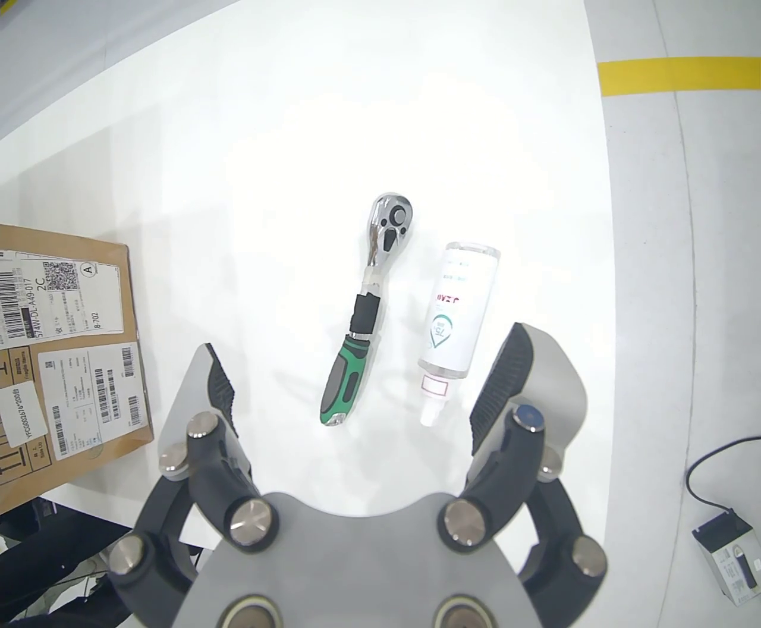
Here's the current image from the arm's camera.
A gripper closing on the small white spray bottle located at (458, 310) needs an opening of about 3.9 cm.
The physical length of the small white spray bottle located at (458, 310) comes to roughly 14.7 cm.
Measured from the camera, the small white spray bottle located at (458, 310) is 20.5 cm away.
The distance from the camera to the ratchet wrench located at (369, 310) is 23.6 cm.
